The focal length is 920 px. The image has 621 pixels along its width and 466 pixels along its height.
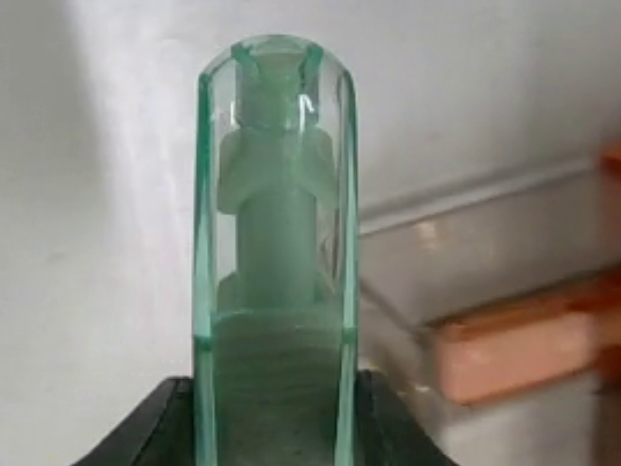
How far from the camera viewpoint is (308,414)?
138 mm

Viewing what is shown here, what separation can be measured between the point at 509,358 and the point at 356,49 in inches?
3.86

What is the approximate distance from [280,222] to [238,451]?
3.5 centimetres

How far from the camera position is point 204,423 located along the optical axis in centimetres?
13.5

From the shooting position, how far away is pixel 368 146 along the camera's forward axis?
249mm

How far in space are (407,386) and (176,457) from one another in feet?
0.575

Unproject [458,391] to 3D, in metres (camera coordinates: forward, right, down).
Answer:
(0.261, 0.042, 0.046)

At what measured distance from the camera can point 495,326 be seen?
26.4cm

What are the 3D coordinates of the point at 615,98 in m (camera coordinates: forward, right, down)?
(0.273, 0.090, -0.040)

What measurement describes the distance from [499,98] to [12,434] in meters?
0.162

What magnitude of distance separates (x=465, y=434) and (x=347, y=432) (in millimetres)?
163

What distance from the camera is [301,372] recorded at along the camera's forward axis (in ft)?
0.447

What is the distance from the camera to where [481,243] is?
272mm

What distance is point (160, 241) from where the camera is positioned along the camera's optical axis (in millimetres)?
236

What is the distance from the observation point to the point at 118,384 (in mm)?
245

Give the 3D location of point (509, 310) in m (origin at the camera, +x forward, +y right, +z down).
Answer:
(0.272, 0.059, 0.023)

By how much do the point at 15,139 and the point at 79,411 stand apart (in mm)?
76

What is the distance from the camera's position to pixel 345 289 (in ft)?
0.454
